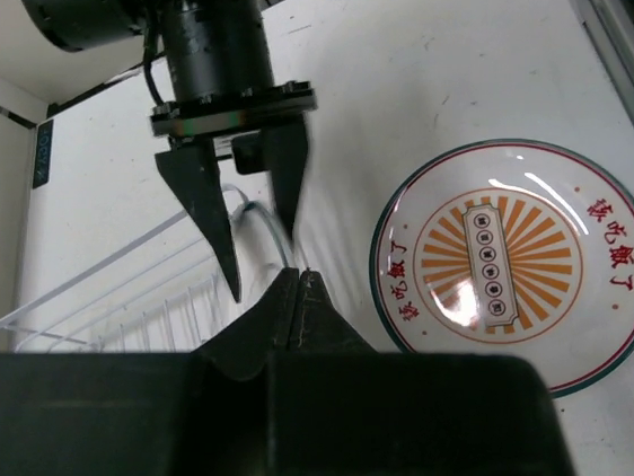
point [496, 281] depth estimate (millimeters): 346
range to the orange plate at [507, 261] (millimeters): 347
the orange plate at [507, 261] to point [553, 237] straight line (millimeters): 38
camera depth of point [436, 123] (millimeters): 410
camera depth of point [570, 389] (millimeters): 296
sensor-to-point [292, 138] distance (millimeters): 213
